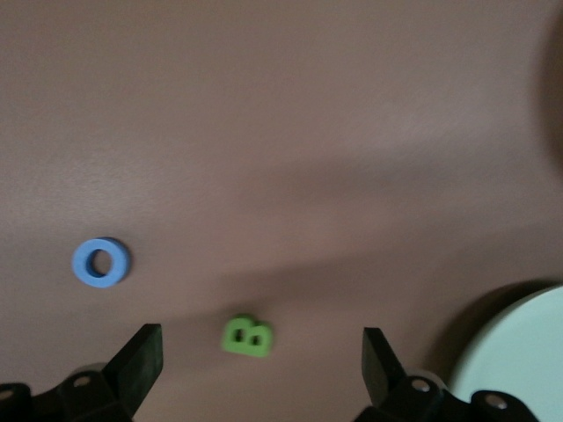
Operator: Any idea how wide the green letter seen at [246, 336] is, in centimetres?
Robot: About 2.4 cm
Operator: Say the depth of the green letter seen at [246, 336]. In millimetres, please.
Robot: About 237 mm
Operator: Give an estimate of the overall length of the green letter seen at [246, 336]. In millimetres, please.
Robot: About 34 mm
